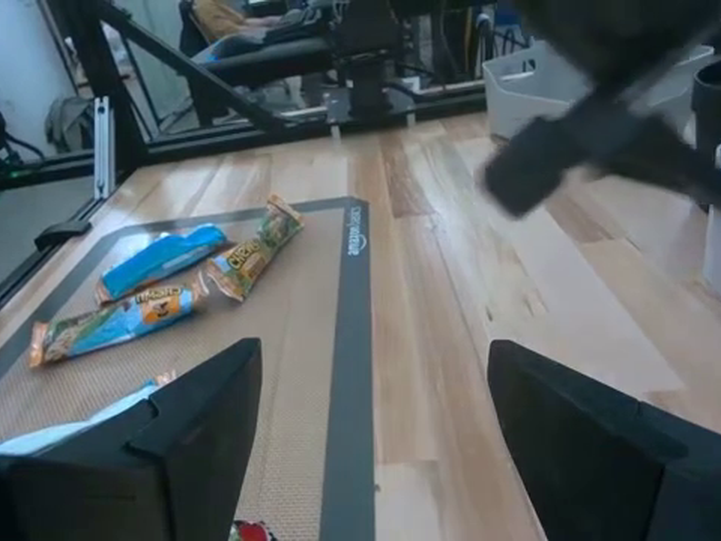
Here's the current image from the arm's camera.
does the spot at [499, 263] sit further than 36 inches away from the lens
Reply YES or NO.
NO
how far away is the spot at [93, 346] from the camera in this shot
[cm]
about 34.4 centimetres
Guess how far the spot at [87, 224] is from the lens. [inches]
about 21.8 inches
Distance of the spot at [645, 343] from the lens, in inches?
about 11.4 inches
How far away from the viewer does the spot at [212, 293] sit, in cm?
about 36.6 centimetres
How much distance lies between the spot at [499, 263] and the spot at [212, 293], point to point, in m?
about 0.219 metres
